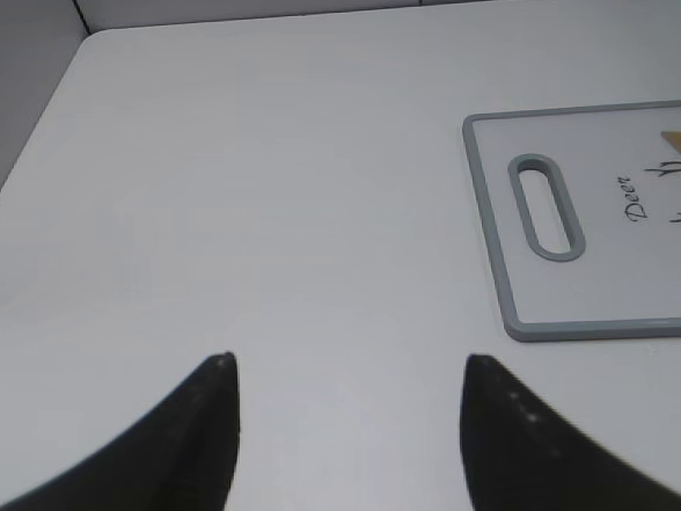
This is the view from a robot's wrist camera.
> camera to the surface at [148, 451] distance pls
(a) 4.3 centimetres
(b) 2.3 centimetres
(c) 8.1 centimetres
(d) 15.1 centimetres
c
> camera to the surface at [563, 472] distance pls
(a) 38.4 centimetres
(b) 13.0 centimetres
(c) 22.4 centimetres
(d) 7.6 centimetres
d
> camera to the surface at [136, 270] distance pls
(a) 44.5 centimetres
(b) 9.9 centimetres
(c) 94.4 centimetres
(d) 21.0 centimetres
a
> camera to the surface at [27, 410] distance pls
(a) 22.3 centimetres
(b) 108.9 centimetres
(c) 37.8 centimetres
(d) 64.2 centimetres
c
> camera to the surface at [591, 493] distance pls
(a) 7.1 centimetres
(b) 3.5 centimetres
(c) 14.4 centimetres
a
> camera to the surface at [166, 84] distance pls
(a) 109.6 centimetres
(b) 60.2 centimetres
b
